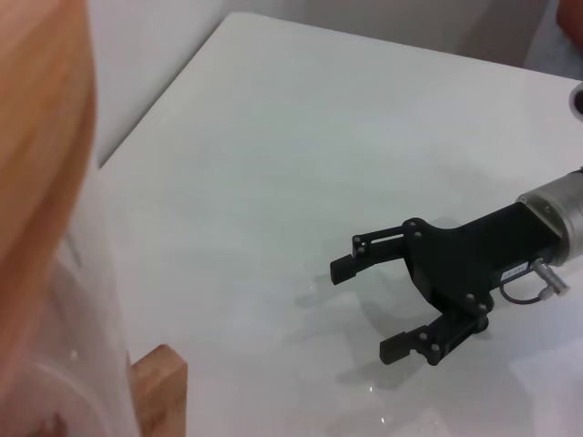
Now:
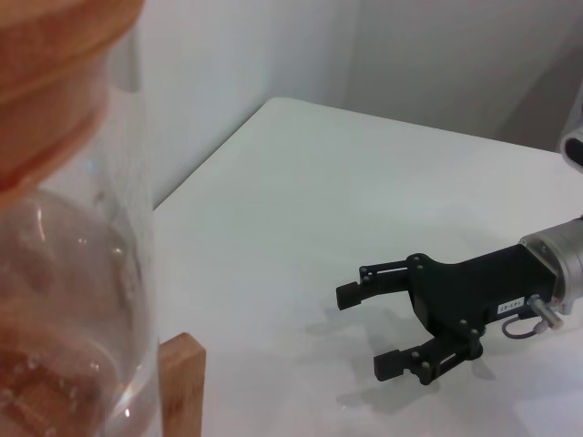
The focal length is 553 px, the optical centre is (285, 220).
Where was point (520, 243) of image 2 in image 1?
[519, 201]
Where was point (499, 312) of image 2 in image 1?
[502, 279]
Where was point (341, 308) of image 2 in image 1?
[335, 282]
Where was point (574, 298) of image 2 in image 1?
[576, 256]
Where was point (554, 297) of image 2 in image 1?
[555, 257]
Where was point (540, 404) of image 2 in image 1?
[535, 357]
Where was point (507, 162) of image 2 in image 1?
[485, 88]
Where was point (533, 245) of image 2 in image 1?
[534, 203]
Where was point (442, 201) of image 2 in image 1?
[421, 138]
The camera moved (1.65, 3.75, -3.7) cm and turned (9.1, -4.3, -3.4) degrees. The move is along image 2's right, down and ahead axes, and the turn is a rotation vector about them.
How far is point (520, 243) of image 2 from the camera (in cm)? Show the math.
Match in image 1: (519, 201)
Lens distortion: small
Corrected for the turn = (519, 201) rotated by (-9.1, 4.3, 3.4) degrees = (570, 306)
Shift in y = 306 − 243 = 63 px
Pixels from centre = 306 − 220 = 86 px
Depth = (focal length × move down − pixels from centre × move ahead) / shift = (553 × 3.75 − 86 × (-3.7)) / 63 = (2073.75 − (-318.2)) / 63 = 2391.95 / 63 = 38.0 cm
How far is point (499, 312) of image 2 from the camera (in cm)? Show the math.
Match in image 1: (502, 279)
Lens distortion: small
Corrected for the turn = (502, 279) rotated by (-9.1, 4.3, 3.4) degrees = (553, 389)
Shift in y = 389 − 312 = 77 px
Pixels from centre = 389 − 220 = 169 px
Depth = (focal length × move down − pixels from centre × move ahead) / shift = (553 × 3.75 − 169 × (-3.7)) / 77 = (2073.75 − (-625.3)) / 77 = 2699.05 / 77 = 35.1 cm
